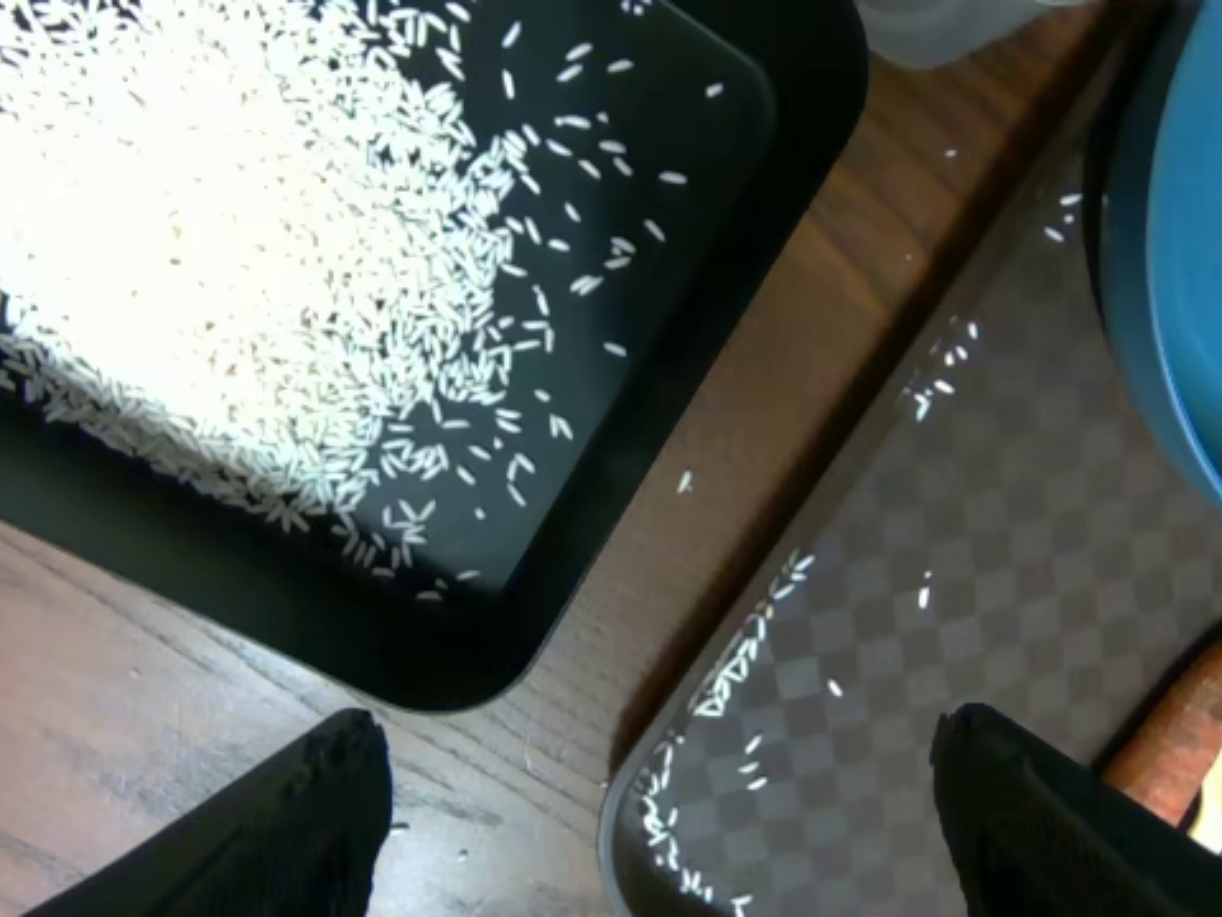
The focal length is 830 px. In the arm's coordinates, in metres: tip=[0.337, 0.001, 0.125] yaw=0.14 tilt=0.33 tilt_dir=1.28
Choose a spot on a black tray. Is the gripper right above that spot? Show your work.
Black tray: pixel (431, 658)
Spot straight below the gripper: (590, 536)
Gap right in the image ≈ -0.040 m
Gap up in the image ≈ -0.035 m
Image right, in the arm's axes = (cos(yaw), sin(yaw)) = (cos(0.14), sin(0.14)) = (0.990, 0.140)
Image up, in the arm's axes = (-sin(yaw), cos(yaw)) = (-0.140, 0.990)
Move = gap right · image right + gap up · image up = -0.040 · (0.990, 0.140) + (-0.035) · (-0.140, 0.990) = (-0.035, -0.040) m
New position = tip + move = (0.337, 0.001) + (-0.035, -0.040) = (0.302, -0.039) m
Distance to move = √((-0.035)² + (-0.040)²) = 0.053 m
Lined up (within 0.02 m)? 0.053 ≥ 0.02, so no
